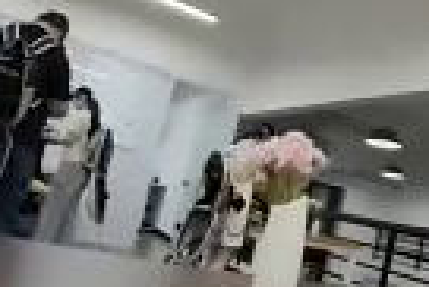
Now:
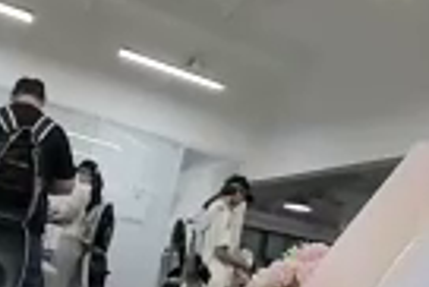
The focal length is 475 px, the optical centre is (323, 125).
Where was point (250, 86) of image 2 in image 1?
[244, 19]
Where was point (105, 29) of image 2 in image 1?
out of view
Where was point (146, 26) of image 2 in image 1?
out of view
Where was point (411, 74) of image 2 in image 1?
[403, 15]
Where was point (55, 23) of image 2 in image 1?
out of view
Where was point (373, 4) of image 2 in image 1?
out of view
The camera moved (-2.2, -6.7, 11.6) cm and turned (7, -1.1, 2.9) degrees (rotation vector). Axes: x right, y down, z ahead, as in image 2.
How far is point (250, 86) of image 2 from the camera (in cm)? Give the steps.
In image 1: (244, 19)
Lens distortion: small
With the camera's turn undone = (244, 19) rotated by (-7, 1.1, -2.9) degrees = (251, 83)
Shift in y = 83 - 86 = -3 px, too small to triangulate
Depth ≈ 681.5 cm
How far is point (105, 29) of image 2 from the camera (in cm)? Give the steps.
In image 1: out of view, so can't triangulate
Depth ≈ 583.4 cm
